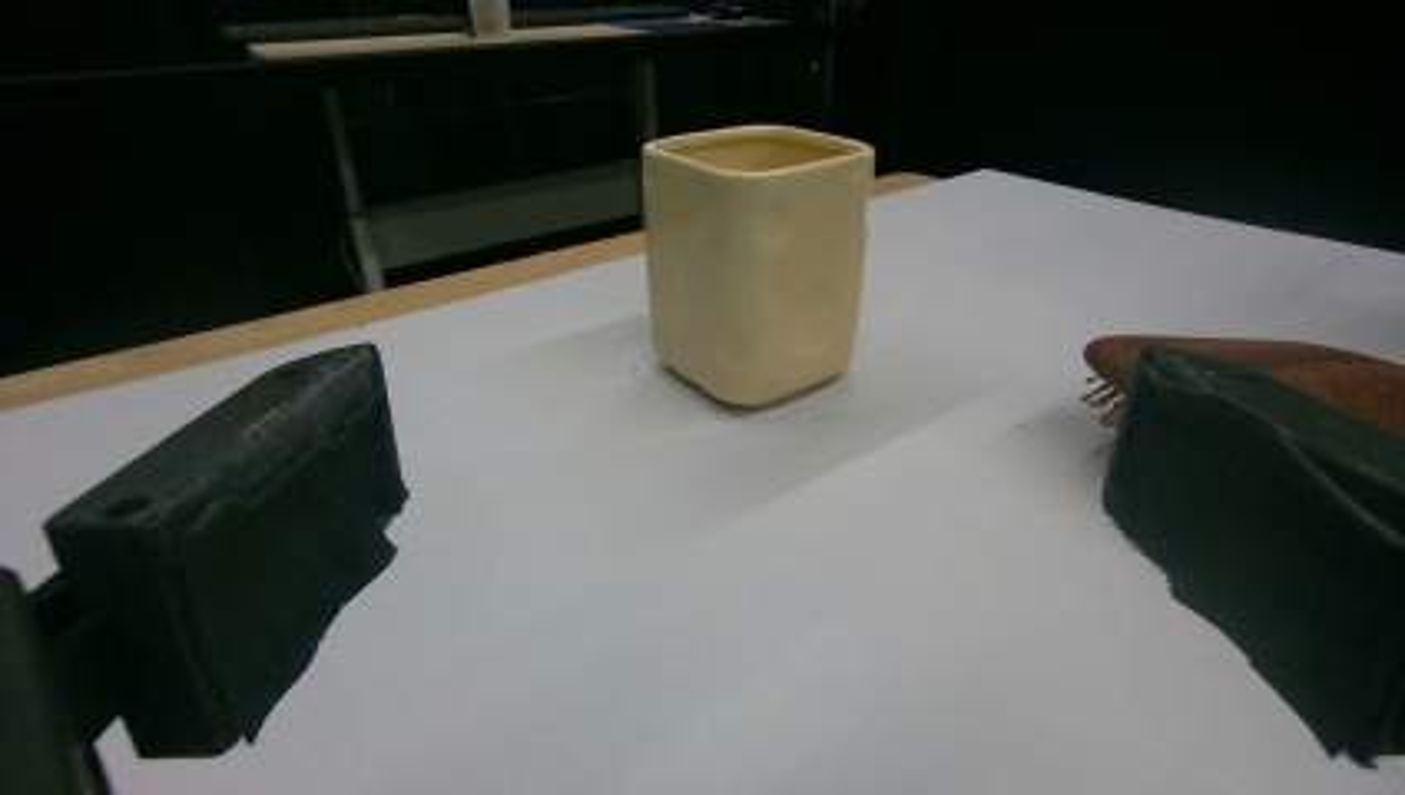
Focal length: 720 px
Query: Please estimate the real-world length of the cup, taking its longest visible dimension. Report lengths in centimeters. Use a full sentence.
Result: The longest measurement of the cup is around 13.9 cm.
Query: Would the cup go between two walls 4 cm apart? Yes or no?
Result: no
